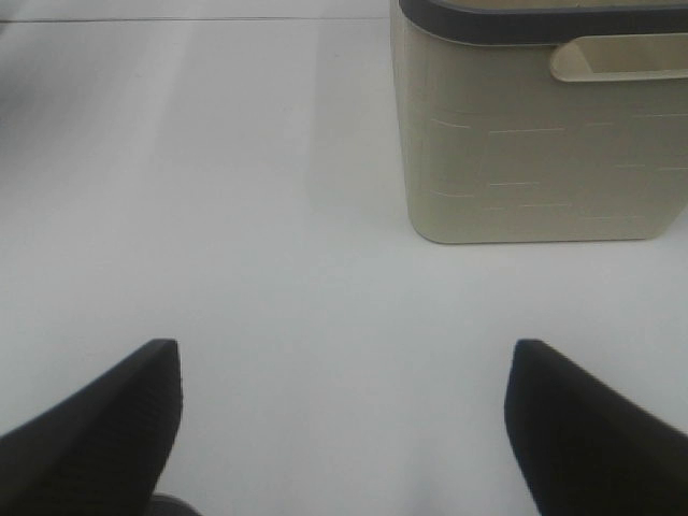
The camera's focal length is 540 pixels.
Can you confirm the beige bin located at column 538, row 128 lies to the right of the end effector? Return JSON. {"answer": true}
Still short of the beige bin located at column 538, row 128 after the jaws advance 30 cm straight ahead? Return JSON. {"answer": false}
